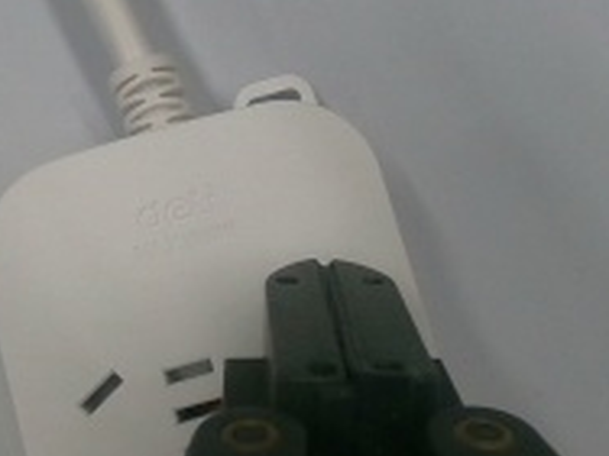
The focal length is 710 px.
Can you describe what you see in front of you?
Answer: A white power strip lies on a plain pale grey surface, with its cord running off toward the top left. It has a small hanging loop on its top edge and faint raised lettering on its face. My dark gripper reaches in from the bottom, covering part of it.
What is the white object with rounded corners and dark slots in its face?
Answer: A power strip.
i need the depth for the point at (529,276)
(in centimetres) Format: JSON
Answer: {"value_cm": 14.4}
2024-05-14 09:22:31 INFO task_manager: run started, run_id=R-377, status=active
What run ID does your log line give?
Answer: R-377
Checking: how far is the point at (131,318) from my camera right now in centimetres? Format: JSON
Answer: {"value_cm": 10.5}
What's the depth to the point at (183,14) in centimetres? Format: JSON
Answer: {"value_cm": 14.7}
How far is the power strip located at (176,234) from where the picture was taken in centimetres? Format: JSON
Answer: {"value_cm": 10.7}
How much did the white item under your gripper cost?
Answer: I can't tell its price from the photo.
